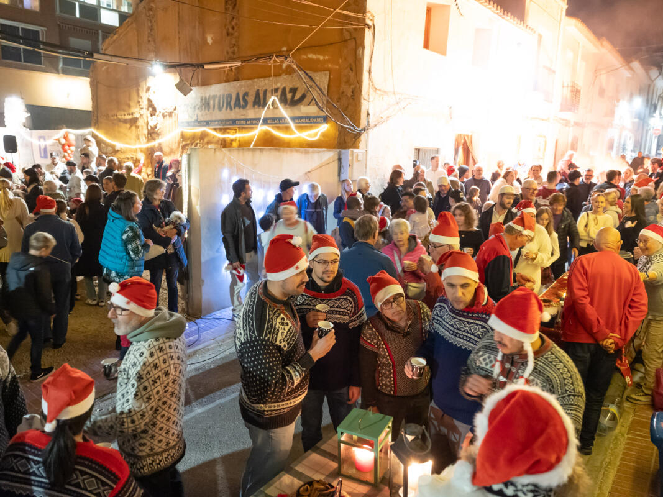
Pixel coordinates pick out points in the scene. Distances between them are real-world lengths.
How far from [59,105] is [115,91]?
12.8 metres

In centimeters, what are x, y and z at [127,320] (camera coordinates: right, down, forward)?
(-118, 42, 258)

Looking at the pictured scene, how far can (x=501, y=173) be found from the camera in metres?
12.3

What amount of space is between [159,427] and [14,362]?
4269 mm

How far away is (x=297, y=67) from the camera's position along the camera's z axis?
1180cm

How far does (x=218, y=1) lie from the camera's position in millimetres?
13951

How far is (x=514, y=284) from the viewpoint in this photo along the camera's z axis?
5335 mm

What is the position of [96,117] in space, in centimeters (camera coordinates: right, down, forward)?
(-1054, -589, 1990)

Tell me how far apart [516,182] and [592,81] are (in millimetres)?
18225

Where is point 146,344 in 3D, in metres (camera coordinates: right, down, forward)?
(-1.02, 0.53, 2.45)

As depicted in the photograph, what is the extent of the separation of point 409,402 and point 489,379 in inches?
34.3

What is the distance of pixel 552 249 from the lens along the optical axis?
239 inches

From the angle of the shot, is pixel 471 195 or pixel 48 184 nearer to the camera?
pixel 48 184

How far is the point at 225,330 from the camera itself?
267 inches

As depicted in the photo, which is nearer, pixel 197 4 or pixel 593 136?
pixel 197 4

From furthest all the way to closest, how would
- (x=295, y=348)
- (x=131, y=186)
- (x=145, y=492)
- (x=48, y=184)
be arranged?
1. (x=131, y=186)
2. (x=48, y=184)
3. (x=295, y=348)
4. (x=145, y=492)

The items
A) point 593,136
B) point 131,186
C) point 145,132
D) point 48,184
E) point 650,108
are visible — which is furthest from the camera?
point 650,108

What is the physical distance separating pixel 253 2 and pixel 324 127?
4.83m

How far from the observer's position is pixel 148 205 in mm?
6295

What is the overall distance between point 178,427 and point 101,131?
20.3 meters

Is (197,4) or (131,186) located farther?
(197,4)

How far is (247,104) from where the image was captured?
13509mm

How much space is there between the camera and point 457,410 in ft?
10.1
